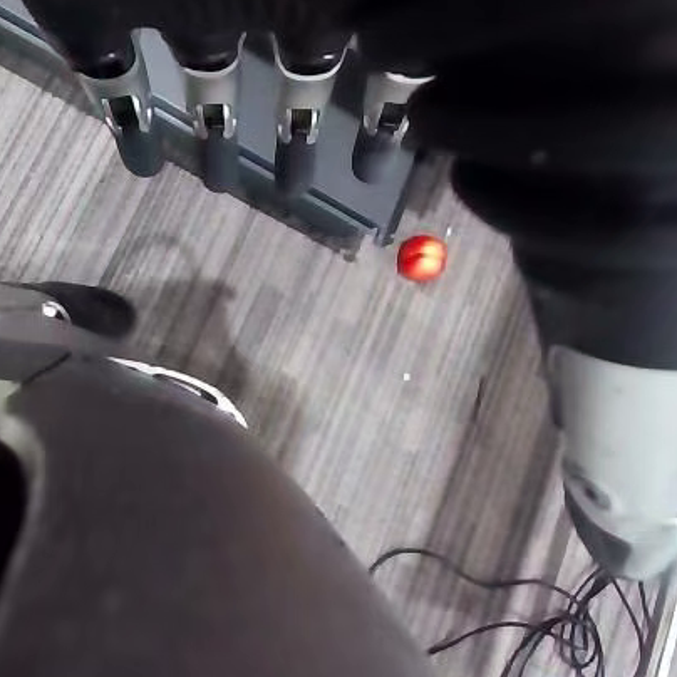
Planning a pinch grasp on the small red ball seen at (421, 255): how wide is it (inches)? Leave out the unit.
2.4
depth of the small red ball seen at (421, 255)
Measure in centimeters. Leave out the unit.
65.7
